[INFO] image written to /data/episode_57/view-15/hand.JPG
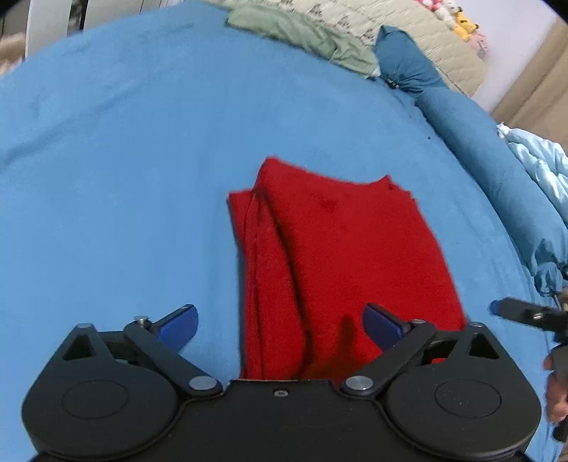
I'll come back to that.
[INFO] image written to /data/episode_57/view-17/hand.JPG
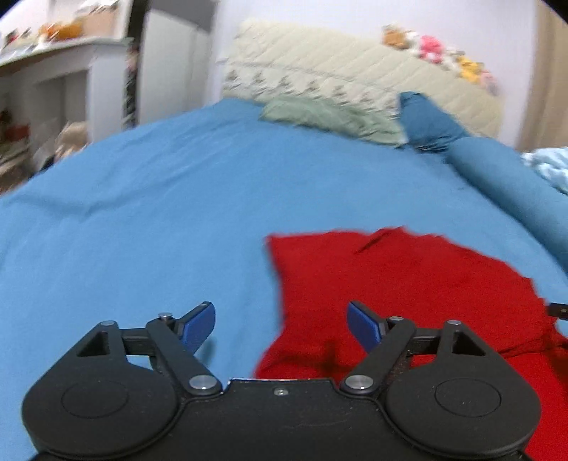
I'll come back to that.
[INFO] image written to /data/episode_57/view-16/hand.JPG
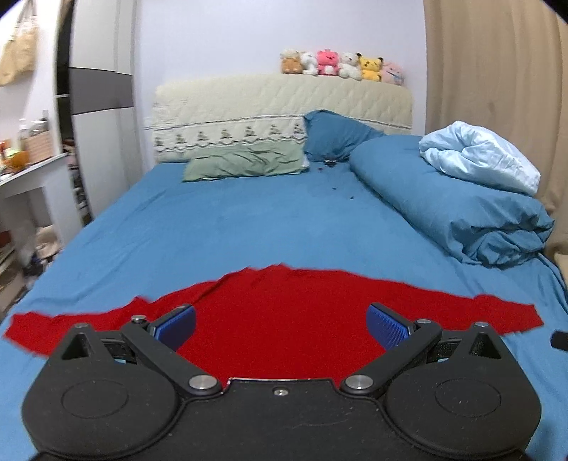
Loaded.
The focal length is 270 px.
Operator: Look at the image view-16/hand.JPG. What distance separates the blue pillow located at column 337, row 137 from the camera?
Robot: 54.7 inches
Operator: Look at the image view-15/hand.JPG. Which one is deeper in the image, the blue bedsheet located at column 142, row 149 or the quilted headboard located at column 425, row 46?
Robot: the quilted headboard
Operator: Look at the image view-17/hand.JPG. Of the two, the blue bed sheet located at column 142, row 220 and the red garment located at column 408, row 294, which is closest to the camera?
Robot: the red garment
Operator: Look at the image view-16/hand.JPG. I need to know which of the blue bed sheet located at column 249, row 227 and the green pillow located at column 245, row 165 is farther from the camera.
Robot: the green pillow
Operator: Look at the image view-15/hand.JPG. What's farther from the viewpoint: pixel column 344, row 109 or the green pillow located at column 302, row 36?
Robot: the green pillow located at column 302, row 36
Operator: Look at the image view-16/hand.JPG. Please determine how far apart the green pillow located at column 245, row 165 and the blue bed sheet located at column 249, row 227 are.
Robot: 22.5 inches
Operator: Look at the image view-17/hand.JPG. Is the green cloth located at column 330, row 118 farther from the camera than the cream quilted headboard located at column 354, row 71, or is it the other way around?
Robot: the cream quilted headboard
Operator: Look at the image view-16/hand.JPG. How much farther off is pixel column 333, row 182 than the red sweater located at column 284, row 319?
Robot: 27.1 inches
